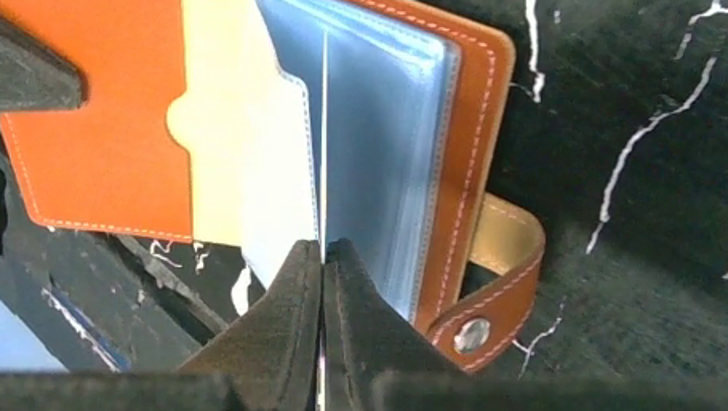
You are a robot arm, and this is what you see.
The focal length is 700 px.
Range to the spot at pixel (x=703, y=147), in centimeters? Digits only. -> 14.3
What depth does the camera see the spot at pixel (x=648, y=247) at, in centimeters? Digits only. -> 16.0
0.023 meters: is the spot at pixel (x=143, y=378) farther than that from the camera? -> yep
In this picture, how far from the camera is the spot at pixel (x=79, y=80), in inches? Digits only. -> 7.5
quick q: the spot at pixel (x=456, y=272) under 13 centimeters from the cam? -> nope
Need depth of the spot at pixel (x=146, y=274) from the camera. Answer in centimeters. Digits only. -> 31.6
